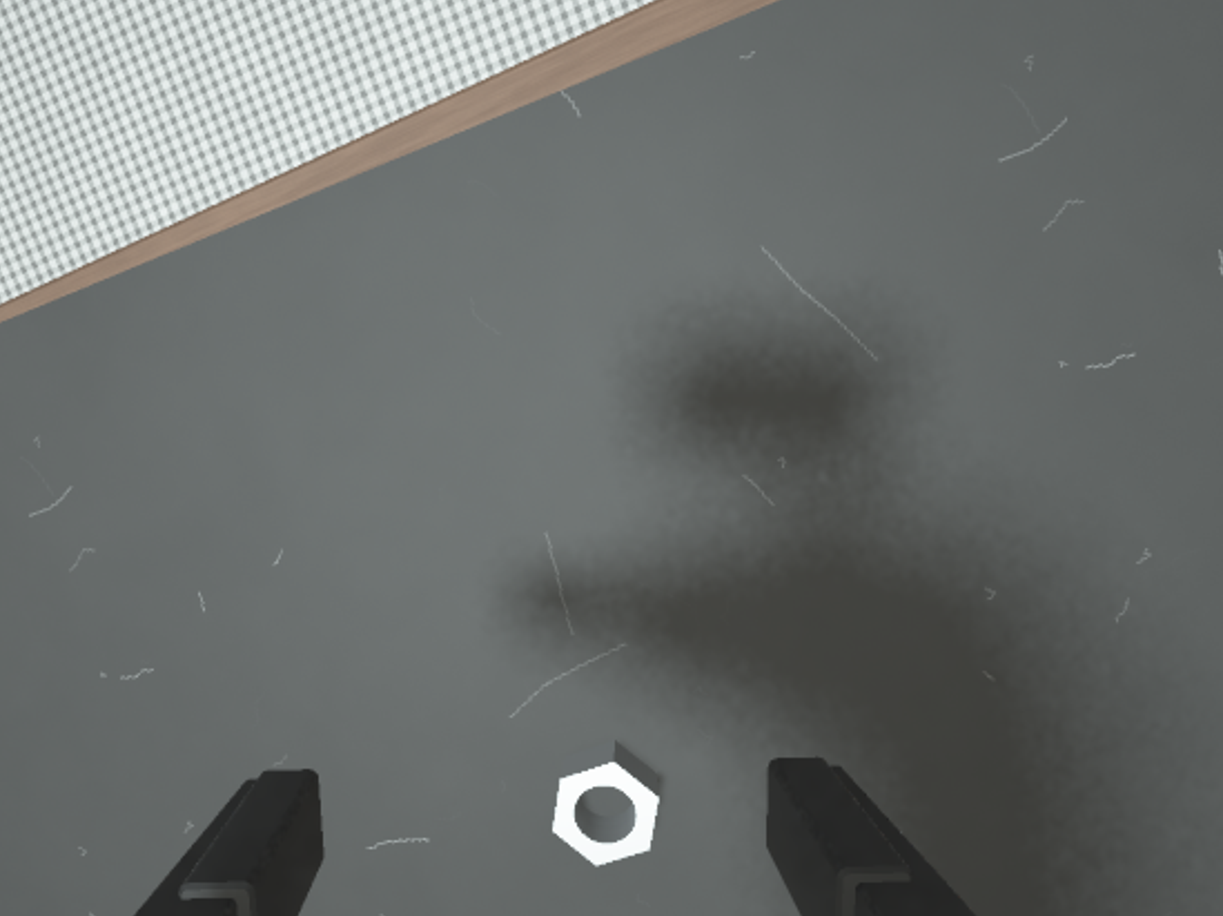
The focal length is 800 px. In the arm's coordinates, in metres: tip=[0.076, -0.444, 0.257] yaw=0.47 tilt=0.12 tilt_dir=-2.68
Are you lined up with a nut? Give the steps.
Nut: at (607, 830)
Spot straight below the gripper: (595, 565)
Error right in the image ~ 0.003 m
Error up in the image ~ -0.089 m
Image right, in the arm's axes = (cos(yaw), sin(yaw)) = (cos(0.47), sin(0.47)) = (0.892, 0.453)
Image up, in the arm's axes = (-sin(yaw), cos(yaw)) = (-0.453, 0.892)
Move = error right * image right + error up * image up = 0.003 * (0.892, 0.453) + (-0.089) * (-0.453, 0.892) = (0.043, -0.078) m
Goal = tip + move = (0.076, -0.444) + (0.043, -0.078) = (0.119, -0.522) m
Distance to move = sqrt(0.043**2 + (-0.078)**2) = 0.089 m
Lined up (within 0.02 m)? 0.089 >= 0.02, so no
